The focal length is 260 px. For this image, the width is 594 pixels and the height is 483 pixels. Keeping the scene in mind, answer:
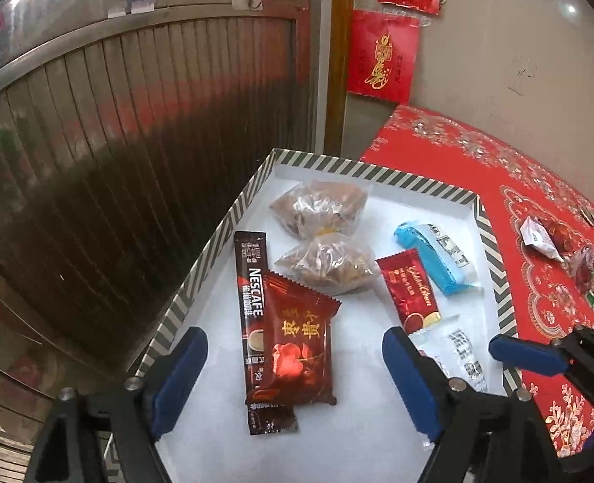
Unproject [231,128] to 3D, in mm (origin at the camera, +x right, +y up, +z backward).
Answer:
(-106, 185, -386)

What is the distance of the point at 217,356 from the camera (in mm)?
144

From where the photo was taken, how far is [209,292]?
170mm

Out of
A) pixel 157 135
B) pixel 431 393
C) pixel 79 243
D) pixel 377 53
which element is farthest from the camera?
pixel 377 53

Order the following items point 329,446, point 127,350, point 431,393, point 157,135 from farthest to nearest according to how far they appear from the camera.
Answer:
1. point 127,350
2. point 157,135
3. point 329,446
4. point 431,393

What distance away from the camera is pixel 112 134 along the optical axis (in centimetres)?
20.7

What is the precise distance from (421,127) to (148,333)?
24.38 inches

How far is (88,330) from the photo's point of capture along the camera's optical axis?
234mm

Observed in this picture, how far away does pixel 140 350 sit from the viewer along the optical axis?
1.084 ft

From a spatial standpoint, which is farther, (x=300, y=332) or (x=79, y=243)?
(x=79, y=243)

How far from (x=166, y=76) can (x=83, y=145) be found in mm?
127

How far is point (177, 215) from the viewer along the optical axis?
34.6 centimetres

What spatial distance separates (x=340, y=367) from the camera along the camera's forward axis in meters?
0.14

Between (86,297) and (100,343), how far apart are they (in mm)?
76

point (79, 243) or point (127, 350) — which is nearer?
point (79, 243)

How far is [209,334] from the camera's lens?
154 millimetres

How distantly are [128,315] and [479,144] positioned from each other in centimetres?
72.4

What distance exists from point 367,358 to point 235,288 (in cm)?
10.2

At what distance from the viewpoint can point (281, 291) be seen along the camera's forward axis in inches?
5.94

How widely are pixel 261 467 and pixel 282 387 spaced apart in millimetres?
53

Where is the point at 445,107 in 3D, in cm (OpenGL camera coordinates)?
(39.2, 36.1, -53.8)

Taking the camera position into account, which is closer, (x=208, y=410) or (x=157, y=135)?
(x=208, y=410)

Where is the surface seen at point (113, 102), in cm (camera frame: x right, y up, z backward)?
(-18.9, 15.0, -19.1)
